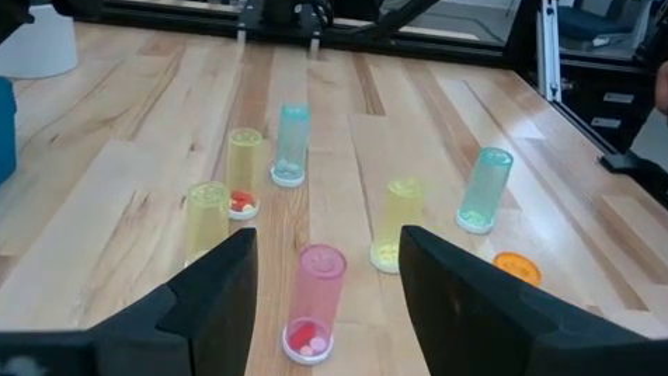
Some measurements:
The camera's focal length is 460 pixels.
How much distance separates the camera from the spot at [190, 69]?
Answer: The spot at [190, 69] sits about 52.8 cm away.
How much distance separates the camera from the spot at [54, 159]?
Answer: The spot at [54, 159] sits about 33.9 cm away.
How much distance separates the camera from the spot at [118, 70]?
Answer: The spot at [118, 70] sits about 49.4 cm away.
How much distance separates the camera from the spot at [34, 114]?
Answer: The spot at [34, 114] sits about 39.0 cm away.
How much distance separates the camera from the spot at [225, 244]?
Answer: The spot at [225, 244] sits about 9.5 cm away.
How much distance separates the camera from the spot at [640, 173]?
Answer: The spot at [640, 173] sits about 47.1 cm away.
